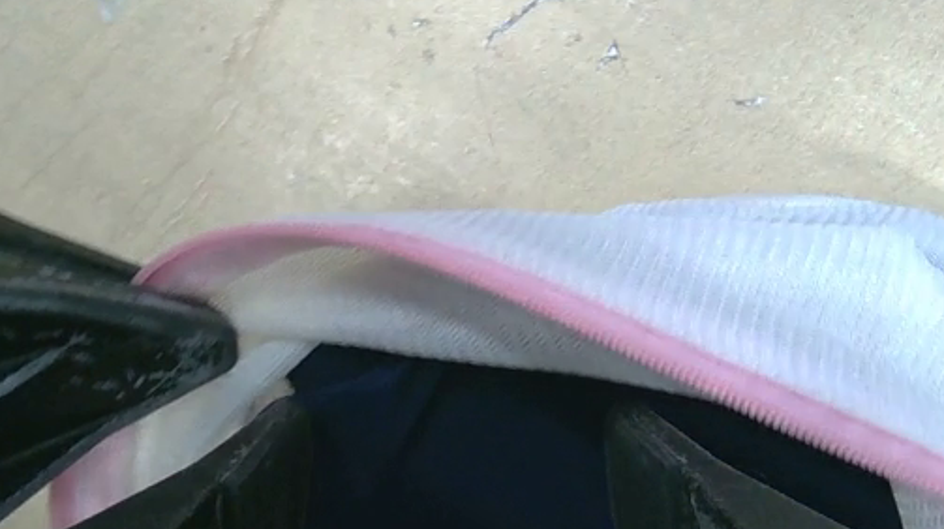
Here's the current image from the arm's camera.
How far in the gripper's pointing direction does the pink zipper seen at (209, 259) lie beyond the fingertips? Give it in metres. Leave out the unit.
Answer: 0.019
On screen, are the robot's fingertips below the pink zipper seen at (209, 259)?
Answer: yes
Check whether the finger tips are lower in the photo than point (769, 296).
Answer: yes
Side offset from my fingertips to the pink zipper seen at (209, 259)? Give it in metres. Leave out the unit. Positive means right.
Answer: -0.044
